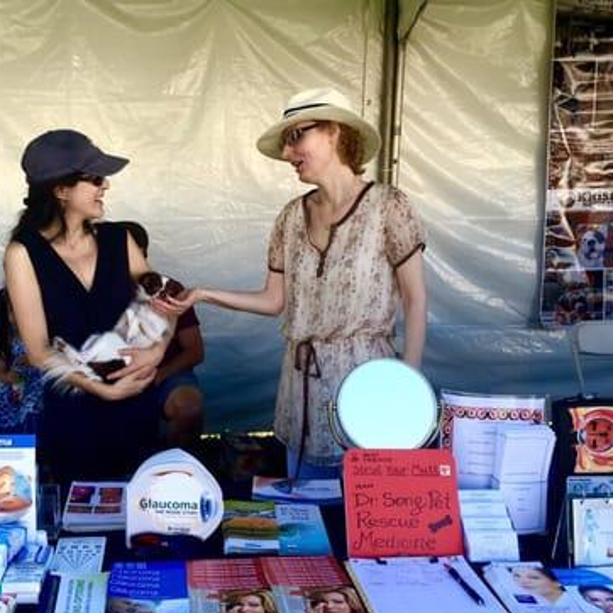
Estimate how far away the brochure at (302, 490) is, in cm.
186.2
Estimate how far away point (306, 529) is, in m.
1.636
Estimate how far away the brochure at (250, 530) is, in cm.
162.9
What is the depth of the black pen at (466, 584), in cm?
138.6
